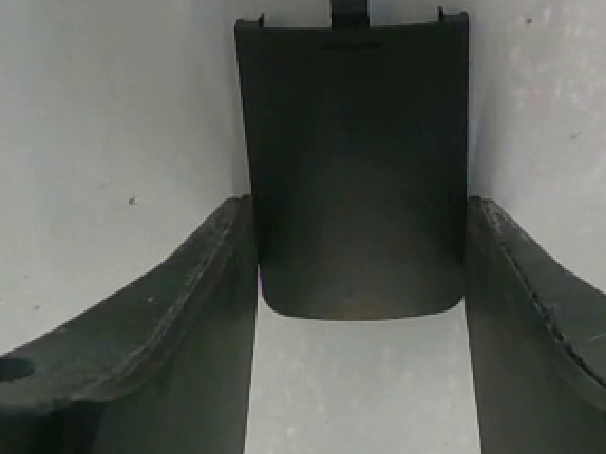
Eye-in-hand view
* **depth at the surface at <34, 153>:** 15.3 cm
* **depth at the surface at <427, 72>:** 13.4 cm
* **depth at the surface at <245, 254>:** 11.9 cm
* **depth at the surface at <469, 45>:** 13.3 cm
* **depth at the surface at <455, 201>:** 14.6 cm
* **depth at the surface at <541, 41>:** 13.6 cm
